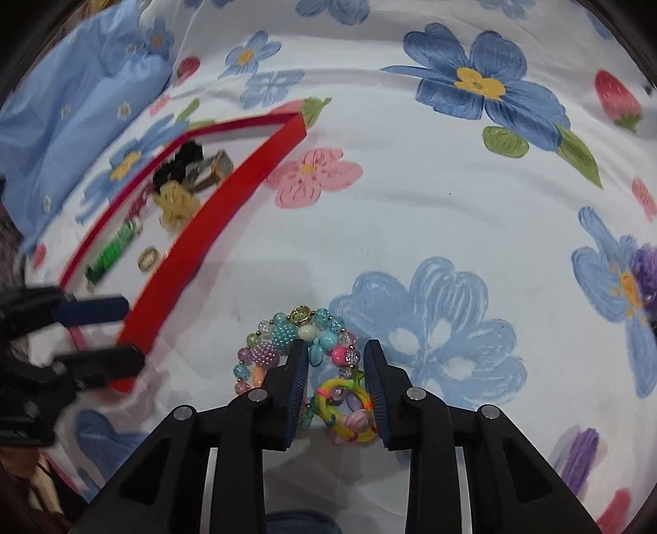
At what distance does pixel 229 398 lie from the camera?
0.112m

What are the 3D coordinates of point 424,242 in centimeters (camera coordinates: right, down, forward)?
(5.3, -2.3, 14.1)

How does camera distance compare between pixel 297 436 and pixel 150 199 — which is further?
pixel 150 199

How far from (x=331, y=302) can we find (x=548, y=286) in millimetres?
134

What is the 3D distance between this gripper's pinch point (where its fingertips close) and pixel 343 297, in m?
0.029

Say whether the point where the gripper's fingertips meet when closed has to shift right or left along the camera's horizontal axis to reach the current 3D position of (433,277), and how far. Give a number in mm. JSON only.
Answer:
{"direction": "right", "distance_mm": 53}

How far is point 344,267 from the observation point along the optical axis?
0.141 m

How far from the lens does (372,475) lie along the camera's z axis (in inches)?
3.42

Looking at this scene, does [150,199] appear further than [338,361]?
Yes

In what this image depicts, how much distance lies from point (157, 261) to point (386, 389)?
194 mm

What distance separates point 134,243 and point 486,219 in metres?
0.306

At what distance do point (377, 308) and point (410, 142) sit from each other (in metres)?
0.152

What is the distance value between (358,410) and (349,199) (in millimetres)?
130

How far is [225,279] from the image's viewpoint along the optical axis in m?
0.150

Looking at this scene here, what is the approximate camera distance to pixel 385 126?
20.3cm

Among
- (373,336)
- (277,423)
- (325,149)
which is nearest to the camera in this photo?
(277,423)

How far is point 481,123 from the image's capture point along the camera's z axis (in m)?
0.190

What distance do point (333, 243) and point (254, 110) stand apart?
0.970ft

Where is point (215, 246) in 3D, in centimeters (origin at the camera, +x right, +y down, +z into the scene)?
(-8.4, -2.6, 16.6)

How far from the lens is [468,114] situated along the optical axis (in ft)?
0.651

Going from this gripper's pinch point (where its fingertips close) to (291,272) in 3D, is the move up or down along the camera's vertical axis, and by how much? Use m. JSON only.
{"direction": "up", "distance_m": 0.042}

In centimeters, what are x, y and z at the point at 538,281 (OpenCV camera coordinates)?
(12.4, -0.1, 11.7)

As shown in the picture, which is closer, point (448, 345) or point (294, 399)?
point (294, 399)

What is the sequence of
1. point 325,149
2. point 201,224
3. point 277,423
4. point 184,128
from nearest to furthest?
point 277,423, point 201,224, point 325,149, point 184,128

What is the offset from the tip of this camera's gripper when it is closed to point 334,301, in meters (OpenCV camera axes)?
(-0.001, -0.026, 0.003)

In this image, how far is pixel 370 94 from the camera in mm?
236

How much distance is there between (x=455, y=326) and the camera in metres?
0.116
